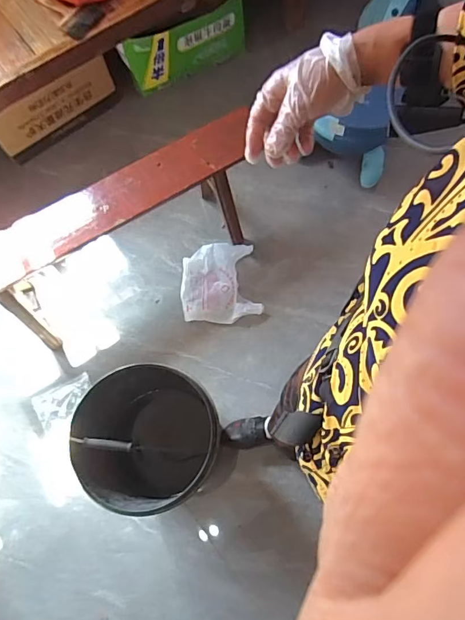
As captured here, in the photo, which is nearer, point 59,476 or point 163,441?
point 163,441

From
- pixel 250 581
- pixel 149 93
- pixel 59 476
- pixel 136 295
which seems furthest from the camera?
pixel 149 93

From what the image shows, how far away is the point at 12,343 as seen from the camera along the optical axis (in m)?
1.445

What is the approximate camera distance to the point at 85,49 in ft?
4.486

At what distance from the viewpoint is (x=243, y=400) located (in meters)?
1.316

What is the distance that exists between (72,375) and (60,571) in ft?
1.755

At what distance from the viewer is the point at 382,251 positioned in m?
0.262

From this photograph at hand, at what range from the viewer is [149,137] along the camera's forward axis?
1778mm

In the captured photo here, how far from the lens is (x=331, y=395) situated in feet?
1.070

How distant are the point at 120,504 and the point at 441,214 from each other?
890 mm

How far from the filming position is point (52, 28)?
138.3 cm

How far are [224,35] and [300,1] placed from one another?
320 millimetres

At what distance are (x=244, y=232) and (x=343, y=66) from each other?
1.082 m

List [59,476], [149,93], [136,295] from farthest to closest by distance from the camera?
[149,93]
[136,295]
[59,476]

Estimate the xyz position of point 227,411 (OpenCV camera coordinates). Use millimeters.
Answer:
(-9, 310, 1311)

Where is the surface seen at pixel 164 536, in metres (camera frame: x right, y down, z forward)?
(-0.182, 0.631, 1.195)

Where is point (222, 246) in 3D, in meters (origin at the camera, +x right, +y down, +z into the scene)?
(-0.021, -0.185, 1.421)

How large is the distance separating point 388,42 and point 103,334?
3.820 ft

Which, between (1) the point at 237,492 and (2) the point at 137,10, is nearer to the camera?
(1) the point at 237,492

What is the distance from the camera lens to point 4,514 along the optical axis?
4.125ft

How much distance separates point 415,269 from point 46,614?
135.9 centimetres

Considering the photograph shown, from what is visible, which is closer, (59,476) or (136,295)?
(59,476)

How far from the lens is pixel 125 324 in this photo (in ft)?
4.659
